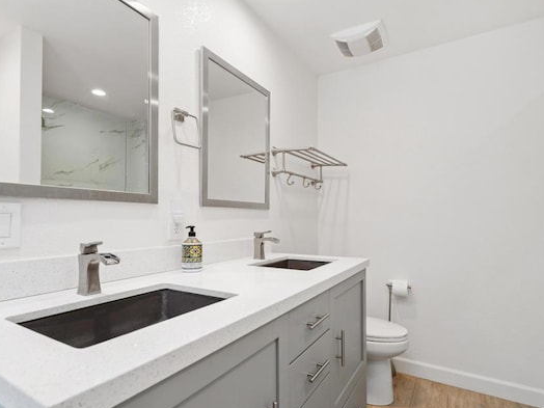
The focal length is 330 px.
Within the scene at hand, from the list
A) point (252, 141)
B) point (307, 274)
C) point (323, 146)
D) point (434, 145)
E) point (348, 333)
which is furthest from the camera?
point (323, 146)

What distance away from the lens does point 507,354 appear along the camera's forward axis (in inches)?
80.0

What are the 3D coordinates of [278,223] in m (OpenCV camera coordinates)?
(0.05, 0.13, 2.19)

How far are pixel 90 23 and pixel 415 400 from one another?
2.51m

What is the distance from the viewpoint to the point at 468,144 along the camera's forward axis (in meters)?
2.21

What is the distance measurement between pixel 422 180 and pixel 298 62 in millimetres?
1280

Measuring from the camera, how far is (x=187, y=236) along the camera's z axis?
1.40 meters

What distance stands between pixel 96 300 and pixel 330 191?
82.9 inches

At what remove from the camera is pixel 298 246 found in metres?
2.43

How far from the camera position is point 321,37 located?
2280 mm

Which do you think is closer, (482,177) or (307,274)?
(307,274)

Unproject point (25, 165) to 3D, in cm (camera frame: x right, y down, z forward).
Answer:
(-68, -10, 90)

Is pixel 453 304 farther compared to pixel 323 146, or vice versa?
pixel 323 146

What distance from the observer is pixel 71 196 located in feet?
3.26

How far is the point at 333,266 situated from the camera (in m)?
1.45

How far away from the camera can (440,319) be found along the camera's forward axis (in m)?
2.24

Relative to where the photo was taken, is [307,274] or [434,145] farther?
[434,145]

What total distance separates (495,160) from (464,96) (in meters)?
0.49

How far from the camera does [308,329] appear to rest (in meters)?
1.06

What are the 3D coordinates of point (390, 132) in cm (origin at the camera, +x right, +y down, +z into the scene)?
(90, -54, 249)

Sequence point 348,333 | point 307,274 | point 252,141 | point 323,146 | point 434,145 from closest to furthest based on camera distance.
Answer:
1. point 307,274
2. point 348,333
3. point 252,141
4. point 434,145
5. point 323,146

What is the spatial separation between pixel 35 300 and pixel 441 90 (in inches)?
101

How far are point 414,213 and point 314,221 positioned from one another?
770 mm
